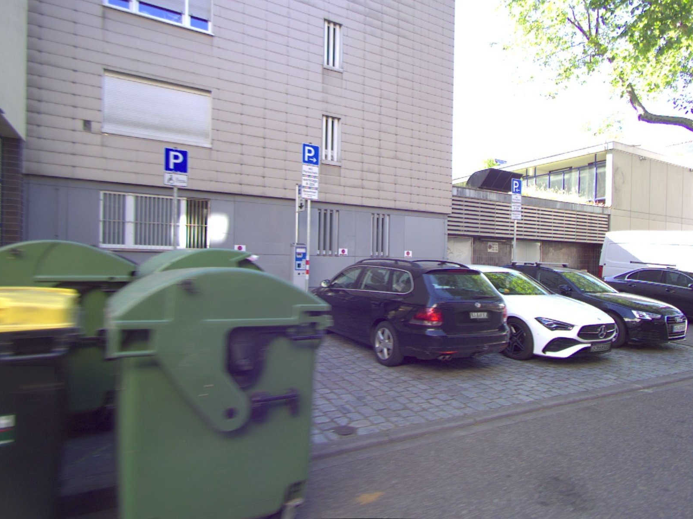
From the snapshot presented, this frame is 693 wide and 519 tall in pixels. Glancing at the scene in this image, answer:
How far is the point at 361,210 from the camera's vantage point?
13.6m

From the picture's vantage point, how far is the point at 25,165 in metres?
9.68

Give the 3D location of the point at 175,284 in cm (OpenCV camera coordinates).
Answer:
(-75, 11, 193)

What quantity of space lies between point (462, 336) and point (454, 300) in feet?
1.52

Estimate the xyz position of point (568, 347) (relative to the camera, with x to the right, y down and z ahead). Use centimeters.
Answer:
(333, 126, 622)

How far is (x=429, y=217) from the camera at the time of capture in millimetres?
14856

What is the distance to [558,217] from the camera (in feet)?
59.8

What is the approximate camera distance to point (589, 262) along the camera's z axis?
808 inches

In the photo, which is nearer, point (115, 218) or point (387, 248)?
point (115, 218)

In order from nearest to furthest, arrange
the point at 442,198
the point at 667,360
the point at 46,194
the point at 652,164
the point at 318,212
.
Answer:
the point at 667,360 < the point at 46,194 < the point at 318,212 < the point at 442,198 < the point at 652,164

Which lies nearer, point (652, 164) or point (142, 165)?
point (142, 165)

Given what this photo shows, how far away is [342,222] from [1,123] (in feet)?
26.8

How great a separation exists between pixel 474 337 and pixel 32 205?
9846mm

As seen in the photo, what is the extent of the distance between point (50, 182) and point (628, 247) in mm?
17470

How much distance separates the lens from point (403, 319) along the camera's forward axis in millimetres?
5575

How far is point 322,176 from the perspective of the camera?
42.2ft

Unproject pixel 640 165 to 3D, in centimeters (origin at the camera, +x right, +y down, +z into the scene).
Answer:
(1509, -465, 2109)

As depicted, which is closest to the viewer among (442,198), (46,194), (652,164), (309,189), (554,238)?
(309,189)

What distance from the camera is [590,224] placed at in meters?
19.3

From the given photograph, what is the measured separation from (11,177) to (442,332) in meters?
9.49

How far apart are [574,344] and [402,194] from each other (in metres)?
8.78

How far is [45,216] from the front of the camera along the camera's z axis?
992 cm

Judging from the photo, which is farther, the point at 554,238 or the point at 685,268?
the point at 554,238
